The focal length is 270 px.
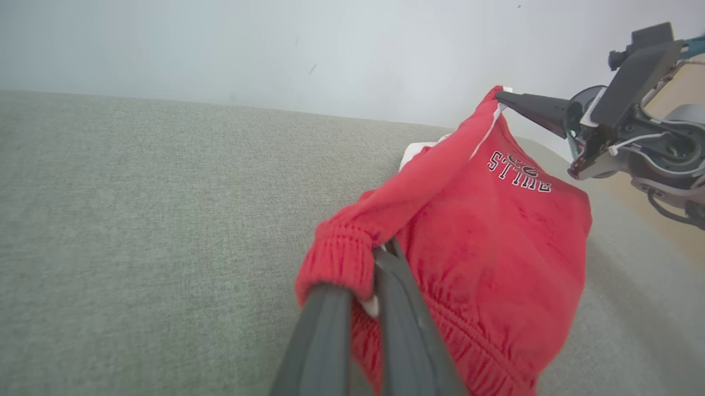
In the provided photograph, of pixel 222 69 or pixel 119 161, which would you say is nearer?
pixel 119 161

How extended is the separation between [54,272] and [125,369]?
0.187ft

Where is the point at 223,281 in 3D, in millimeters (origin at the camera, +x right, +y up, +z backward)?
(-61, -45, -129)

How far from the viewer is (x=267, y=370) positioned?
107 mm

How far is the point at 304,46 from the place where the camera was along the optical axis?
1.394 feet

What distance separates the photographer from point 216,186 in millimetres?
177

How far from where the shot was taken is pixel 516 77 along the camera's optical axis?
64.8 centimetres

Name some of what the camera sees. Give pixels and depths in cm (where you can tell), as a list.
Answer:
- garment (495,231)
- pale wall (330,49): 44.4 cm

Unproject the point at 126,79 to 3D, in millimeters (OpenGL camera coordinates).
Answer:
(-312, 152, -362)

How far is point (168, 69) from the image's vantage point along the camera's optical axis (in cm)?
37.5

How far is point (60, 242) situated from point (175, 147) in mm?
97

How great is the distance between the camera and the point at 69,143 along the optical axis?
0.559ft

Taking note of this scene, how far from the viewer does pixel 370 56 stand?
0.477 metres

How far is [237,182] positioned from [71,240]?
0.290ft

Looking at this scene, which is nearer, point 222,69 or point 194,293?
point 194,293

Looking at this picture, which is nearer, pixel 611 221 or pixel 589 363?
pixel 589 363

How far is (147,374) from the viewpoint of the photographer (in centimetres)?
9.5

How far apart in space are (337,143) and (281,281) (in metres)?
0.172
